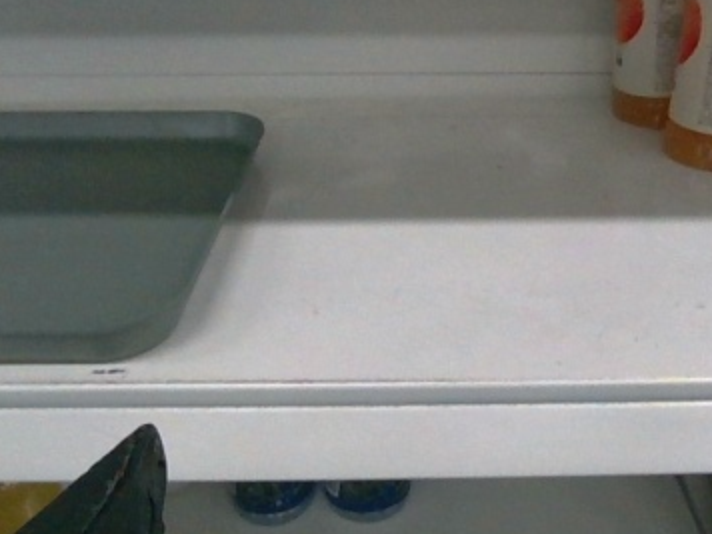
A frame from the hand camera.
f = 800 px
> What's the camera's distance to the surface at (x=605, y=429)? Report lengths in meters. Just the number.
0.296
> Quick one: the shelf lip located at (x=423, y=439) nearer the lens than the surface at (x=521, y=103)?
yes
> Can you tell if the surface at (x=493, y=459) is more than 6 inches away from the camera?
yes
